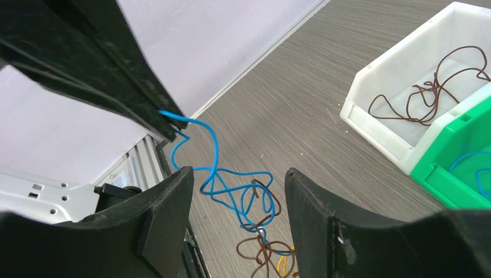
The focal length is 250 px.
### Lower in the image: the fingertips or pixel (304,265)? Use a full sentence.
Pixel (304,265) is lower in the image.

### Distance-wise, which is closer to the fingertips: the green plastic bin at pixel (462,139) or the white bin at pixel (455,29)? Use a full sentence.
Among the green plastic bin at pixel (462,139) and the white bin at pixel (455,29), the end effector's fingertips are closer to the green plastic bin.

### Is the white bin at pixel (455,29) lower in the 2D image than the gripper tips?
No.

